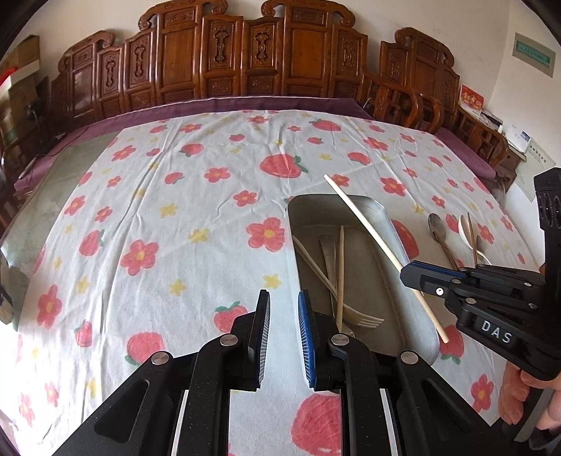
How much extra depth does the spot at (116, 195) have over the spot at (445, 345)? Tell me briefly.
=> Approximately 13.2 cm.
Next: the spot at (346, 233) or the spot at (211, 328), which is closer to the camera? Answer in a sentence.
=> The nearer one is the spot at (211, 328).
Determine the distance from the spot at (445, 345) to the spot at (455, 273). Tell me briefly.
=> 14.0 cm or so.
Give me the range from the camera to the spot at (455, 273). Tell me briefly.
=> Depth: 12.9 cm.
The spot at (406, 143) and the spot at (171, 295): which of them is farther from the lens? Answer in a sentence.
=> The spot at (406, 143) is the farther one.
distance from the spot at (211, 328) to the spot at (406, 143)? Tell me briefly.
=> About 65.4 cm.
